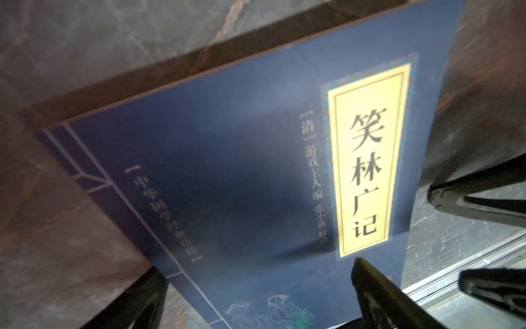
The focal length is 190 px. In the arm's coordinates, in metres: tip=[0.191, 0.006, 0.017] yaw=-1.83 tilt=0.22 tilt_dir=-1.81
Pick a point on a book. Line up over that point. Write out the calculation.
Book: pixel (251, 169)
Going straight down, the gripper lands at: (257, 262)
Gap right in the image ~ -0.002 m
Gap up in the image ~ 0.052 m
Image right, in the arm's axes = (cos(yaw), sin(yaw)) = (cos(-1.83), sin(-1.83)) = (-0.256, -0.967)
Image up, in the arm's axes = (-sin(yaw), cos(yaw)) = (0.967, -0.256)
Move = gap right * image right + gap up * image up = -0.002 * (-0.256, -0.967) + 0.052 * (0.967, -0.256) = (0.051, -0.011) m
Target = tip + move = (0.191, 0.006) + (0.051, -0.011) = (0.242, -0.005) m
Length of the move = sqrt(0.051**2 + (-0.011)**2) = 0.052 m
Lined up to begin with (within 0.02 m)? 0.052 >= 0.02, so no
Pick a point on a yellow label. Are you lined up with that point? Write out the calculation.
Yellow label: pixel (366, 103)
Going straight down, the gripper lands at: (257, 262)
Gap right in the image ~ 0.042 m
Gap up in the image ~ 0.075 m
Image right, in the arm's axes = (cos(yaw), sin(yaw)) = (cos(-1.83), sin(-1.83)) = (-0.256, -0.967)
Image up, in the arm's axes = (-sin(yaw), cos(yaw)) = (0.967, -0.256)
Move = gap right * image right + gap up * image up = 0.042 * (-0.256, -0.967) + 0.075 * (0.967, -0.256) = (0.062, -0.060) m
Target = tip + move = (0.191, 0.006) + (0.062, -0.060) = (0.253, -0.054) m
Length of the move = sqrt(0.062**2 + (-0.060)**2) = 0.086 m
Lined up (within 0.02 m)? 0.086 >= 0.02, so no
